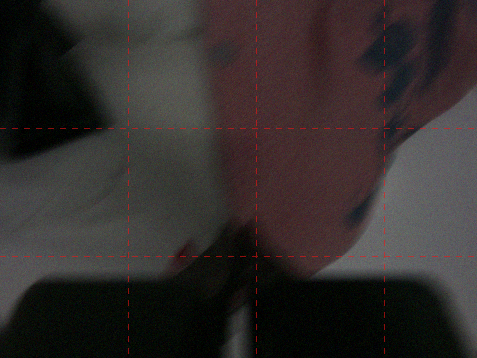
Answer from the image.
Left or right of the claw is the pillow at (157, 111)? left
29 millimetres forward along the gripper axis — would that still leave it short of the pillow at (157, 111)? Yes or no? yes
